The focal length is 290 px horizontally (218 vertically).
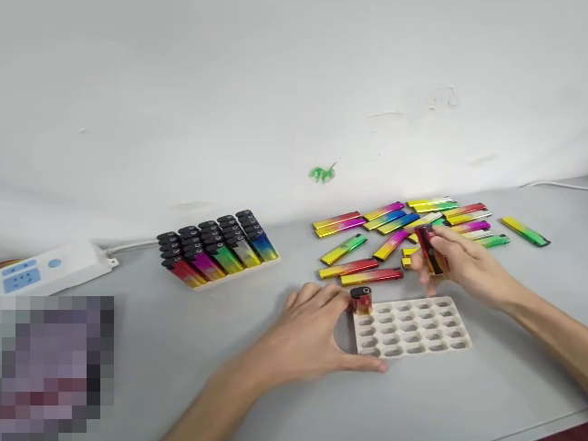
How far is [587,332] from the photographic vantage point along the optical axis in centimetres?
19.9

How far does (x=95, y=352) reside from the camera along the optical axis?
401 millimetres

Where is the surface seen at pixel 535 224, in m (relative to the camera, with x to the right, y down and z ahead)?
(0.516, 0.012, 0.518)

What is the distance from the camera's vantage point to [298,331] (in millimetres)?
271

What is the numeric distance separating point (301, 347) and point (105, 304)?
0.26 meters

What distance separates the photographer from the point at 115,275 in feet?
1.56

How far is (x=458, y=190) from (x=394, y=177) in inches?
6.08

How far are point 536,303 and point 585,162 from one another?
489 mm

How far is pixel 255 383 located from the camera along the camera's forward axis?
24.6 cm

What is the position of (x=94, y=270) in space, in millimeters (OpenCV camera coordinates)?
(-251, 88, 464)

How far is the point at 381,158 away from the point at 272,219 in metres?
0.21

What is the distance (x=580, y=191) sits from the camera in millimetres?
457

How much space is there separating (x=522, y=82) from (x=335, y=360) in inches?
19.02

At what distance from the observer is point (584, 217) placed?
18.16 inches

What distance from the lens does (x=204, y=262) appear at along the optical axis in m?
0.38

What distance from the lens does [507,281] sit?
240mm

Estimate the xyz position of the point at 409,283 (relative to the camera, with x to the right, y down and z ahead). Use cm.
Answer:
(14.8, 10.8, 35.0)
